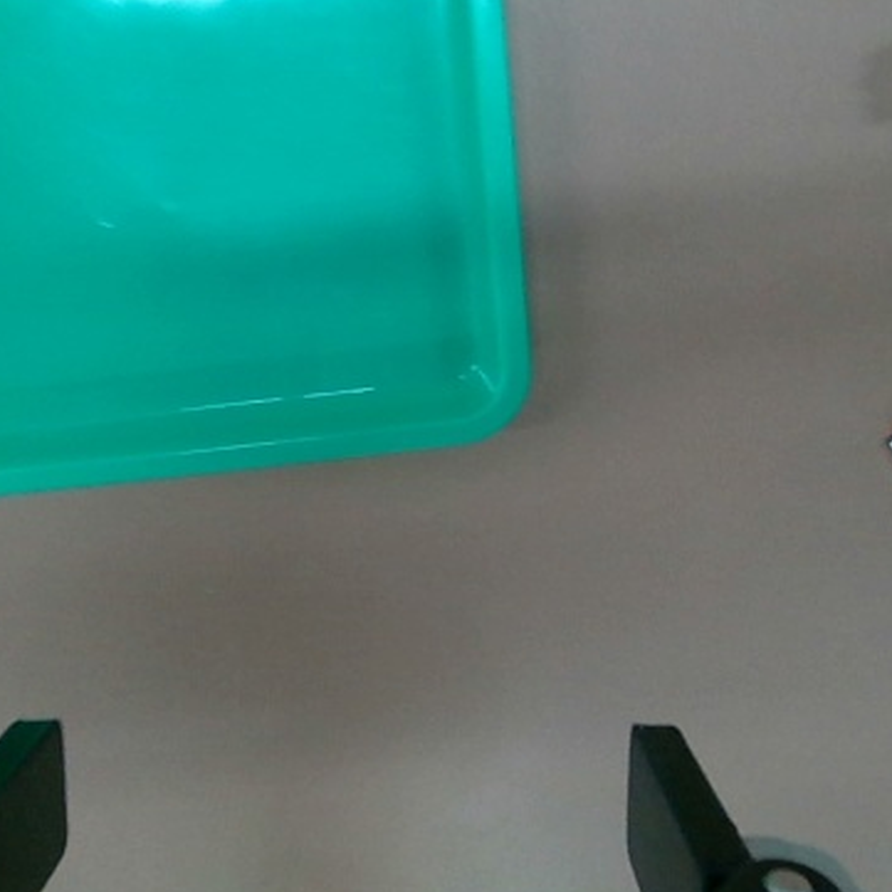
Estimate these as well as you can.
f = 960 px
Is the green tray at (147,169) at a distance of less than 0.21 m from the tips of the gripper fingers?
no
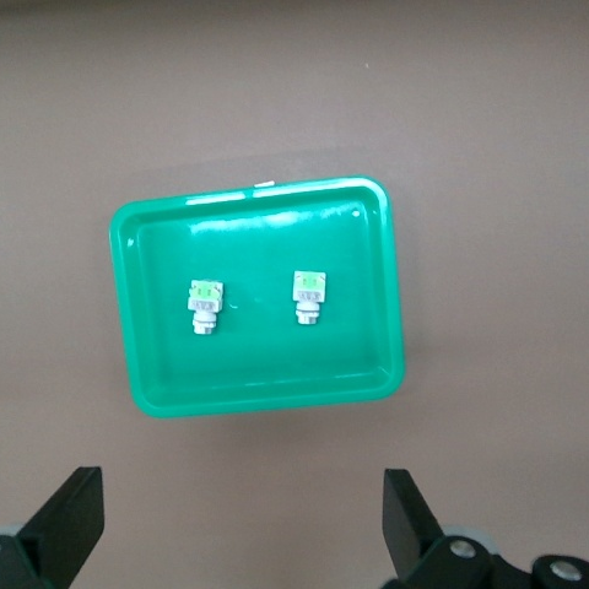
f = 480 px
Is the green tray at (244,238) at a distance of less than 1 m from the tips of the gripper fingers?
yes
